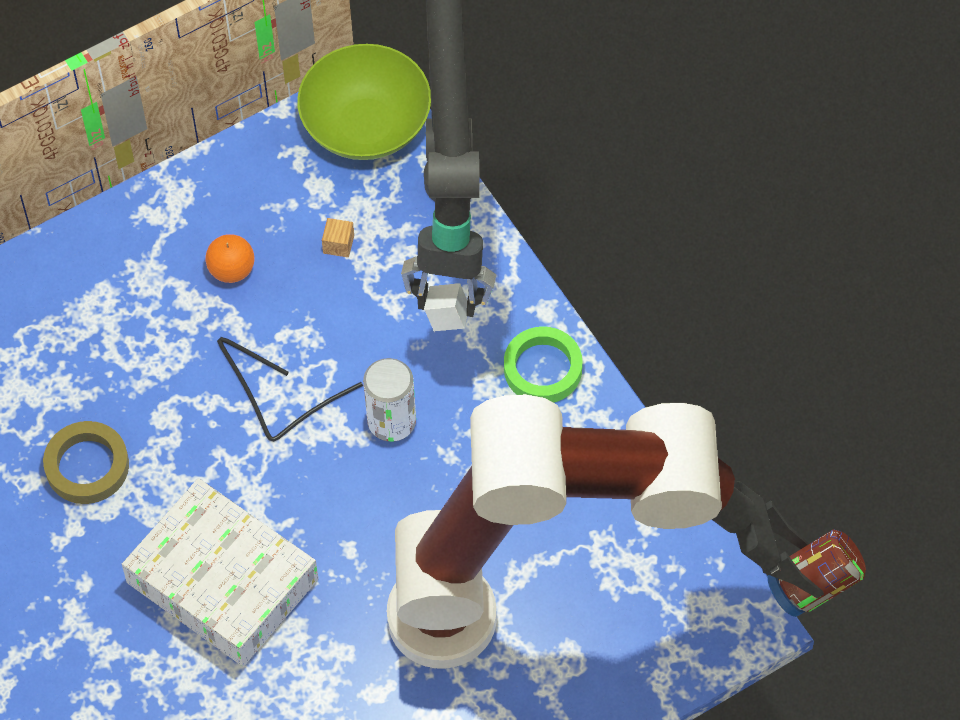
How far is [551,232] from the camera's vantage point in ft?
17.30

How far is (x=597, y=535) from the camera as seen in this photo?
4.07 meters

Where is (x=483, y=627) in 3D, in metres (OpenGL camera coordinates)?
(0.005, -0.345, -3.972)

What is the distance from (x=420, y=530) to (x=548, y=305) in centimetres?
50.8

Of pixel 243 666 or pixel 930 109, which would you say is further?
pixel 930 109

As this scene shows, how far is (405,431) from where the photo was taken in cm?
412.4

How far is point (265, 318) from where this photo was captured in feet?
13.89

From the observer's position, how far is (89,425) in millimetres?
4132

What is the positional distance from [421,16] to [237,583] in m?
1.77

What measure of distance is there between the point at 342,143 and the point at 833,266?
46.84 inches

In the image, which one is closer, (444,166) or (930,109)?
(444,166)

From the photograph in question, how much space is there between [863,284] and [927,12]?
0.57m

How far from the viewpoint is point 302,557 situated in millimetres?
3994

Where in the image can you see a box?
[220, 571]

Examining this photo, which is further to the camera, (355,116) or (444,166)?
(355,116)

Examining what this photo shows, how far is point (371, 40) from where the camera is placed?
5.46 metres

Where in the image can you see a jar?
[824,569]

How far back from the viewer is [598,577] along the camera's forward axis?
404.1cm

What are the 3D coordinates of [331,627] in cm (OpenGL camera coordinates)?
(-19.3, -34.8, -401.3)
